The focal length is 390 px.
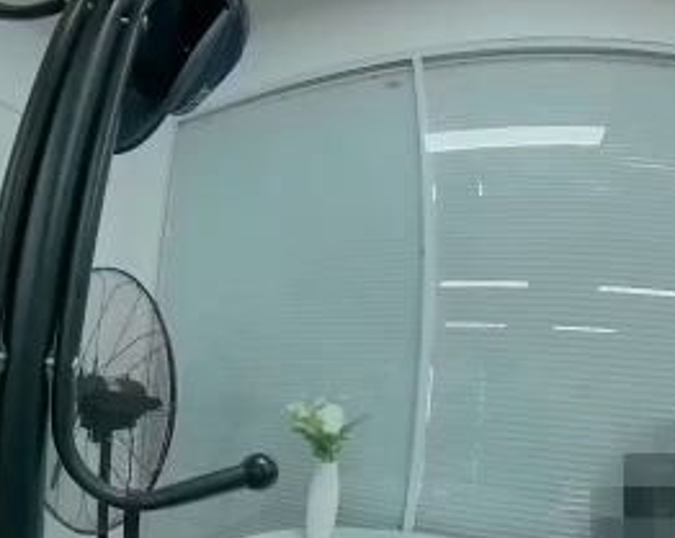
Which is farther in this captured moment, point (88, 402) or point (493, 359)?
point (493, 359)

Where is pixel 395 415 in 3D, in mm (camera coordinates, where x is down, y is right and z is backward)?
(454, 199, -1196)

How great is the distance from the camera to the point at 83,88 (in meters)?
0.212

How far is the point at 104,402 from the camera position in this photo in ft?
3.036

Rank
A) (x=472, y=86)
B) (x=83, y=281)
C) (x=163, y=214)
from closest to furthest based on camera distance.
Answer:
1. (x=83, y=281)
2. (x=472, y=86)
3. (x=163, y=214)

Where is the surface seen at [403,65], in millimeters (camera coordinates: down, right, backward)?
(-826, 280, -1634)

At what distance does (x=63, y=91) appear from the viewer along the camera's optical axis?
0.203 m

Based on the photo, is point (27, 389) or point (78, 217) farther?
point (78, 217)

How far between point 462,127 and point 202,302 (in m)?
1.196

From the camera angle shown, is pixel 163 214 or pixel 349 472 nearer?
pixel 349 472

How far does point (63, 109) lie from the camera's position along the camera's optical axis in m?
0.201

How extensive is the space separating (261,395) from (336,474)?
56.7 centimetres

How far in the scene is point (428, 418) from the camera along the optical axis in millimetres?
1162

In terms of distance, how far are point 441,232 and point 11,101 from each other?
67.68 inches

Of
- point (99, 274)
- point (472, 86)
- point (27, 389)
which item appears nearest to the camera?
point (27, 389)

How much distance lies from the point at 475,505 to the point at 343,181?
120.2 cm

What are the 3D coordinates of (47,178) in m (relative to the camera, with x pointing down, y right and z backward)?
(-0.061, -0.153, -0.184)

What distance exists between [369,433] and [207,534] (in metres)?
0.804

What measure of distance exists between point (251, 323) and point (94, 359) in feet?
2.029

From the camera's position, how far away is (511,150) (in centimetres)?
138.9

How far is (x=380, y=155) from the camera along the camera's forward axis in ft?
5.027

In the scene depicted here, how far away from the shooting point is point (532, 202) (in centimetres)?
131.0

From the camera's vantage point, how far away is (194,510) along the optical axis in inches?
50.48
